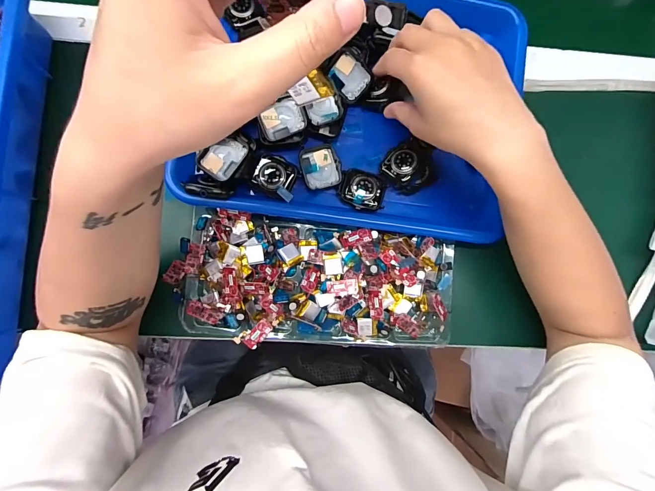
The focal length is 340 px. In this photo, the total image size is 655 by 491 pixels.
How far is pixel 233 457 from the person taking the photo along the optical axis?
9.44 inches

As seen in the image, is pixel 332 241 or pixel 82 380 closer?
pixel 82 380

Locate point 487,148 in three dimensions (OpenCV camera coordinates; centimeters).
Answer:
(11.7, -7.1, 24.9)

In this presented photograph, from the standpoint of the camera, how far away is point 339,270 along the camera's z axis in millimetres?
325

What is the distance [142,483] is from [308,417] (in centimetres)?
14.3

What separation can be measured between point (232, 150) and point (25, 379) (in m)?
0.225

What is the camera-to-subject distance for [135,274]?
9.19 inches

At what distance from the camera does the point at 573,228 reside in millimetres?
262

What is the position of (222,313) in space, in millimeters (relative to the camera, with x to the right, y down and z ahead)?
(-100, 65, 325)

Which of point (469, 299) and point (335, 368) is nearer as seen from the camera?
point (469, 299)

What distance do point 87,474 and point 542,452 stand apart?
0.968 feet

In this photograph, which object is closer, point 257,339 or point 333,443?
point 333,443

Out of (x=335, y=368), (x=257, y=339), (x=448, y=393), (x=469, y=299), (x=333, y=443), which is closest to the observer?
(x=333, y=443)

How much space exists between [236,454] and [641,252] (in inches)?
17.24

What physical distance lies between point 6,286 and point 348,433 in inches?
13.10

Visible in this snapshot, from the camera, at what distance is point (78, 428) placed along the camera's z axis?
0.682 feet

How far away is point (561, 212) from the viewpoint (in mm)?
258

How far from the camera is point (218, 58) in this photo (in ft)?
0.368

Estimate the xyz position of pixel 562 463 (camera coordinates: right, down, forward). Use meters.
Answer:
(0.157, 0.146, 0.228)

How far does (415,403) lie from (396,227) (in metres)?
0.255

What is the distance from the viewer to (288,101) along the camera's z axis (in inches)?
12.46

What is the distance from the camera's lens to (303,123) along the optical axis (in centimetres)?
31.7

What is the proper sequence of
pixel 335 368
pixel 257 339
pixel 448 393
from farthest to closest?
pixel 448 393 → pixel 335 368 → pixel 257 339
